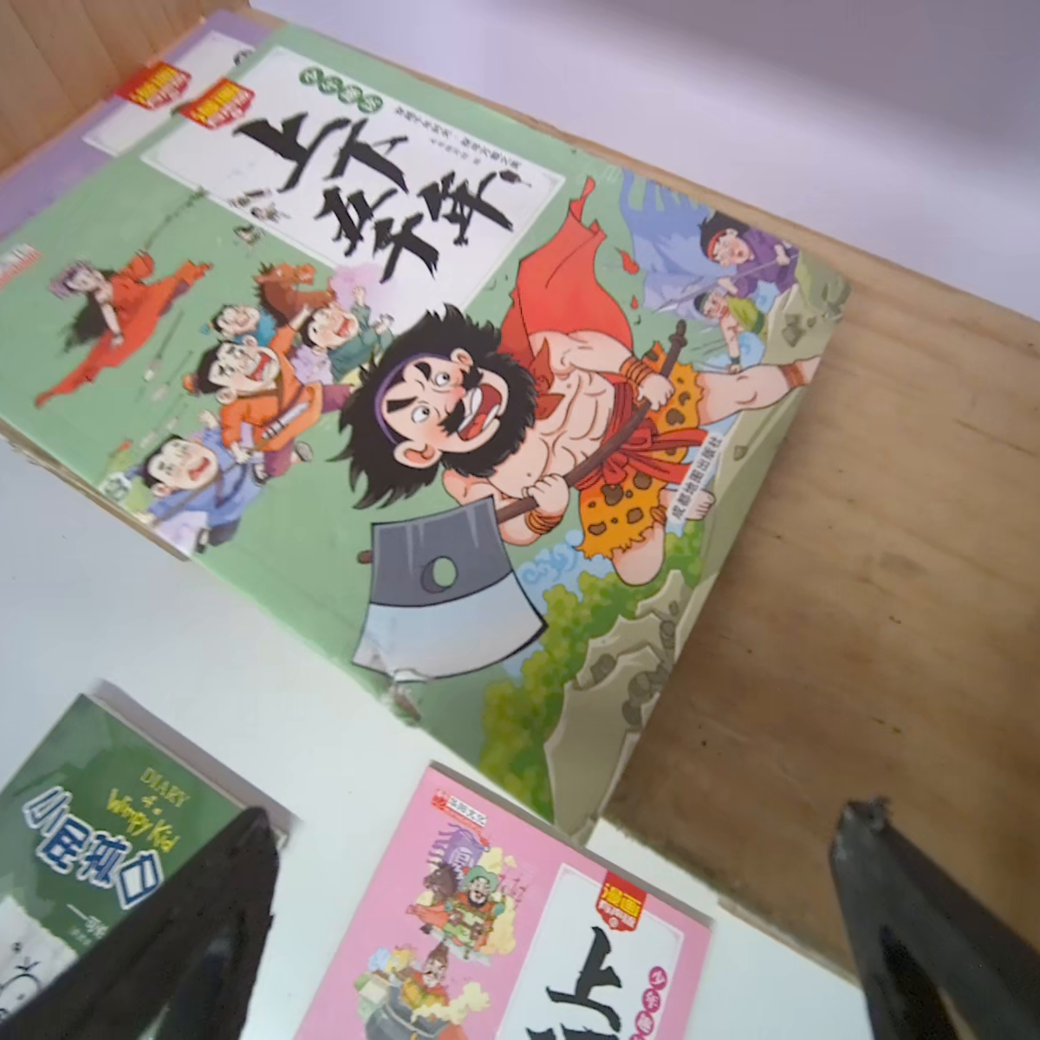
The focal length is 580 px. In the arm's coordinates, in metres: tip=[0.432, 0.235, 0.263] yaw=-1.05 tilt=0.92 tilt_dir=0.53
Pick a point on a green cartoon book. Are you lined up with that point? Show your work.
Green cartoon book: at (362, 404)
Where the gripper would land if lowered vertically: (552, 835)
Gap right in the image ≈ -0.054 m
Gap up in the image ≈ 0.100 m
Image right, in the arm's axes = (cos(yaw), sin(yaw)) = (cos(-1.05), sin(-1.05)) = (0.498, -0.867)
Image up, in the arm's axes = (-sin(yaw), cos(yaw)) = (0.867, 0.498)
Move = gap right × image right + gap up × image up = -0.054 × (0.498, -0.867) + 0.100 × (0.867, 0.498) = (0.060, 0.097) m
Goal = tip + move = (0.432, 0.235) + (0.060, 0.097) = (0.492, 0.332) m
Distance to move = √(0.060² + 0.097²) = 0.114 m
Lined up (within 0.02 m)? 0.114 ≥ 0.02, so no
